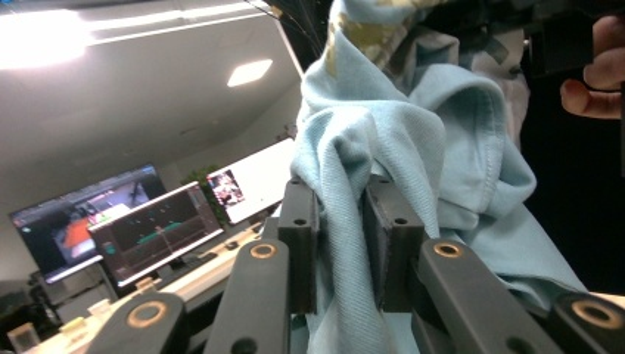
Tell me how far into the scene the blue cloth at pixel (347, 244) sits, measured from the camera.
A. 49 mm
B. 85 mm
B
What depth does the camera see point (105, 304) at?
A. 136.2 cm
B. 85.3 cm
A
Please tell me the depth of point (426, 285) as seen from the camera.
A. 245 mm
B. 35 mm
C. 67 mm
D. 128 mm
C
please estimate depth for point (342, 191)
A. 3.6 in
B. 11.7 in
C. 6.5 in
A
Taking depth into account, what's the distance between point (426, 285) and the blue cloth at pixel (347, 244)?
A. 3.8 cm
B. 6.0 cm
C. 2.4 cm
C
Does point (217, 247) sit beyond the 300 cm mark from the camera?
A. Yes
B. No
B
